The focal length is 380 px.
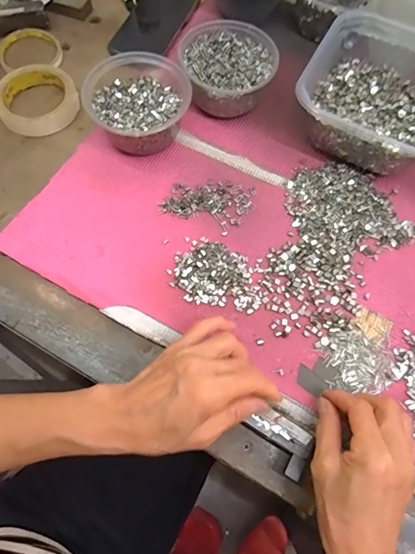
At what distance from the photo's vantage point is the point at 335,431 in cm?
30.8

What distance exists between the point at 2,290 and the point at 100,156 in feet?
0.607

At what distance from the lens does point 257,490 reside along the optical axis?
0.944 m

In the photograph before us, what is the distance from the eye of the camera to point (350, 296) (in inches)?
15.47

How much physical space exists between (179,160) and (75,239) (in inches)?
6.04

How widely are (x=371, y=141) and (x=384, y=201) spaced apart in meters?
0.071

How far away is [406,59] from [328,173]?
0.266 metres

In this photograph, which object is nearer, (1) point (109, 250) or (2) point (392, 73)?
(1) point (109, 250)

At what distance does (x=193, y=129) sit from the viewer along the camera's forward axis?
18.64 inches

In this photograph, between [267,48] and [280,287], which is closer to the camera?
[280,287]

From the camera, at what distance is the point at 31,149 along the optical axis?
1.525ft

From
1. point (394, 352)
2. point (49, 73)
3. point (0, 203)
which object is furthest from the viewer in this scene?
point (49, 73)

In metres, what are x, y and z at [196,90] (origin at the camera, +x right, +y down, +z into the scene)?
(-0.012, -0.215, 0.440)

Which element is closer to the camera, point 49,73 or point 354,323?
point 354,323

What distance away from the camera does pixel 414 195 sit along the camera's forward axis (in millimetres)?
444

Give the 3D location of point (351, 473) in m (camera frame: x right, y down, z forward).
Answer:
(0.102, 0.140, 0.272)

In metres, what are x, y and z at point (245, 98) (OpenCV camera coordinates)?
(0.044, -0.204, 0.438)

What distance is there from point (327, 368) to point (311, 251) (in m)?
0.122

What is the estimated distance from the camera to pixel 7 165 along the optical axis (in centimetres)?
45.6

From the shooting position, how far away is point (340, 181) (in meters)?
0.438

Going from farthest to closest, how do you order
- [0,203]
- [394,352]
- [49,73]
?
[49,73]
[0,203]
[394,352]

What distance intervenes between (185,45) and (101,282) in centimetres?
29.8

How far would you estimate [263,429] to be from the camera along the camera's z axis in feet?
1.076
